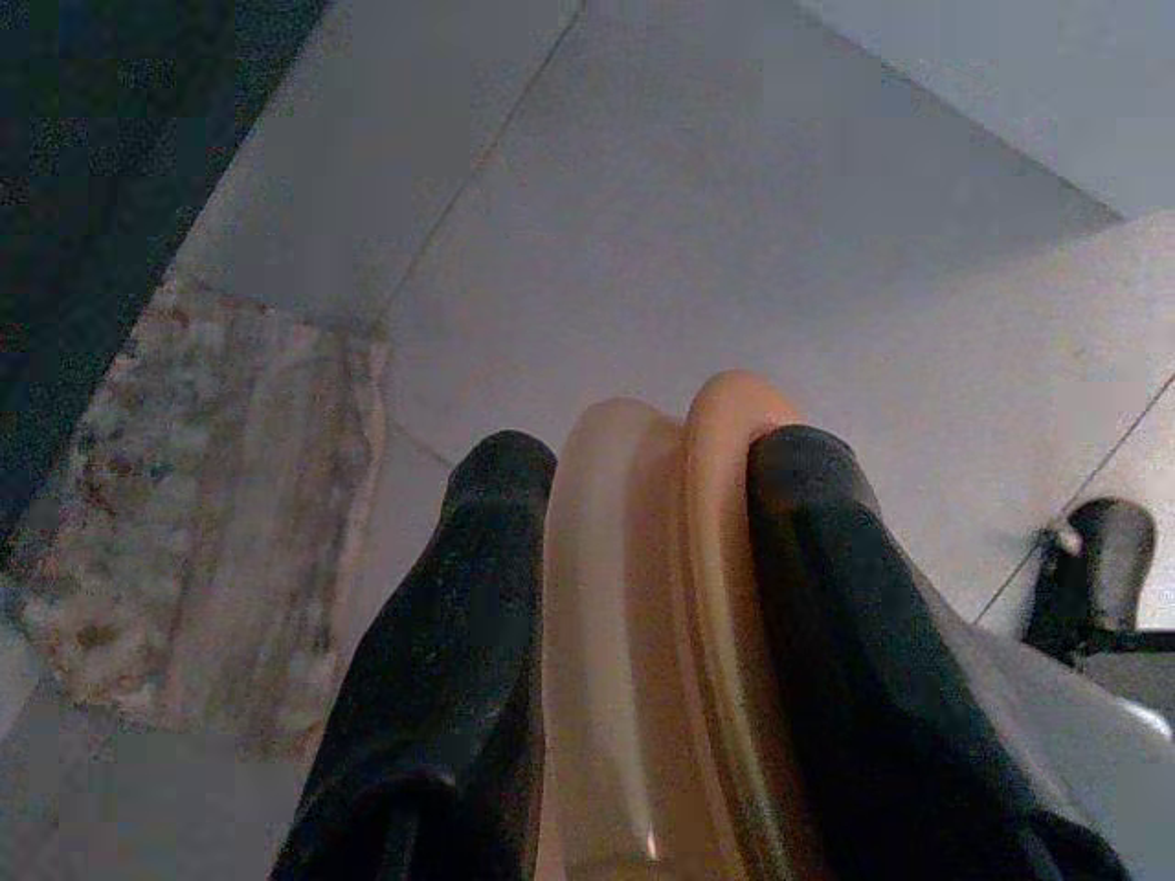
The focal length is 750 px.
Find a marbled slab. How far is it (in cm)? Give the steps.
Position in the image: (190, 542)
Edges: (140, 720), (276, 312)
Span in pixels = √((276 - 140)² + (720 - 312)²) = 430 px
True span ≈ 41.9 cm
Distance = focal length · true span / span in pixels = 750 · 41.9 / 430 = 73.1 cm
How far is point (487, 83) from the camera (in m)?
0.66
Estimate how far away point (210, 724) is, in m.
0.72
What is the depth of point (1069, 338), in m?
0.63
